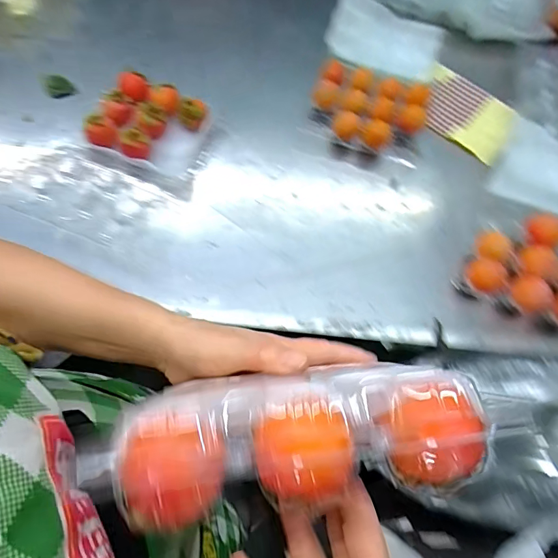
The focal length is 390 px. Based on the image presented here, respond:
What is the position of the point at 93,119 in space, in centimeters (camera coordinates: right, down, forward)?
(-27.8, -23.9, 59.3)

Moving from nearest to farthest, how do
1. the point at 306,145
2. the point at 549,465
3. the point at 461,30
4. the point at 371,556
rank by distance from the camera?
1. the point at 371,556
2. the point at 549,465
3. the point at 306,145
4. the point at 461,30

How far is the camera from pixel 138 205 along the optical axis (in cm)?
56.2

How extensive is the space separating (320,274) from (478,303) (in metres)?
0.222

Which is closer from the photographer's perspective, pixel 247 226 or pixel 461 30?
pixel 247 226

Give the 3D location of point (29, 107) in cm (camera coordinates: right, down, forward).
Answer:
(-43.2, -29.5, 68.1)

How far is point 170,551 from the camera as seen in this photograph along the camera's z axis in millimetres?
295

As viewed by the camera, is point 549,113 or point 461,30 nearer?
point 549,113

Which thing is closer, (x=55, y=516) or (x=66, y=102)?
(x=55, y=516)

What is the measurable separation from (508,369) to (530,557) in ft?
0.853

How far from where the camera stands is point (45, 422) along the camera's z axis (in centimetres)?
23.7

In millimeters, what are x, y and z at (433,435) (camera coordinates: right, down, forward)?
(63, 64, 162)

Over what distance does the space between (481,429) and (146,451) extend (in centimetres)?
13.8

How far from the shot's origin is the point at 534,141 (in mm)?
619

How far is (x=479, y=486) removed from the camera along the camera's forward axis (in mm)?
494

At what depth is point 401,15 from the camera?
75.0 centimetres

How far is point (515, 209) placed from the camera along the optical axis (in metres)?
0.624

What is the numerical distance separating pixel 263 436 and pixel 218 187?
49.3cm

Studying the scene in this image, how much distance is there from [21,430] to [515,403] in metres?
0.549

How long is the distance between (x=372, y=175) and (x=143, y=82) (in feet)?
1.293

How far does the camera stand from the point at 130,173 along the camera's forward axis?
593 millimetres

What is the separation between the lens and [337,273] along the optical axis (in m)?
0.562

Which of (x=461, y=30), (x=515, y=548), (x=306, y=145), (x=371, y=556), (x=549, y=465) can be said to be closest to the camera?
(x=371, y=556)
